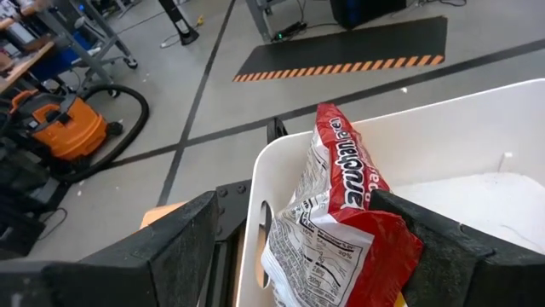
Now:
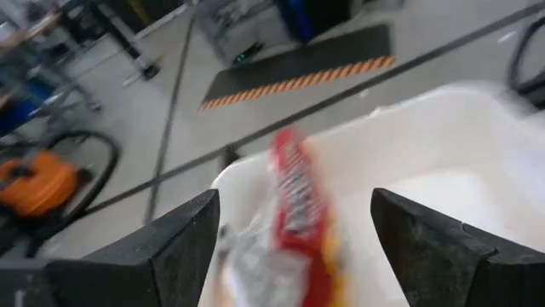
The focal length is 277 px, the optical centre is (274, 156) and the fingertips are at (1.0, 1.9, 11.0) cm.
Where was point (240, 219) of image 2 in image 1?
[278, 198]
